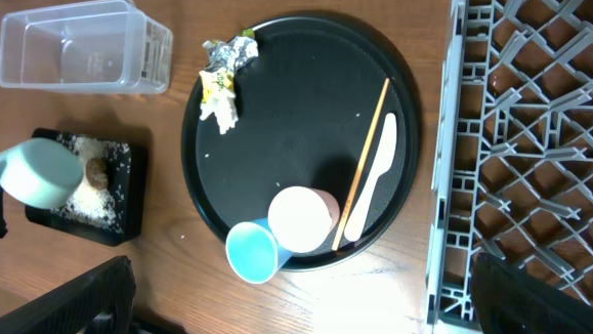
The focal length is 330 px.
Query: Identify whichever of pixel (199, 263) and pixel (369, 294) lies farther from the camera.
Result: The more distant is pixel (199, 263).
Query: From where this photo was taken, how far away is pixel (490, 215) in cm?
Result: I'd estimate 38.9 cm.
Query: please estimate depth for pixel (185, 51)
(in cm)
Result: That's 56.0 cm.
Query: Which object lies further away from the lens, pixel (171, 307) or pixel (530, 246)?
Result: Pixel (171, 307) is further away.
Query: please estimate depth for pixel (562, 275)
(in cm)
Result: Roughly 34.8 cm from the viewpoint.
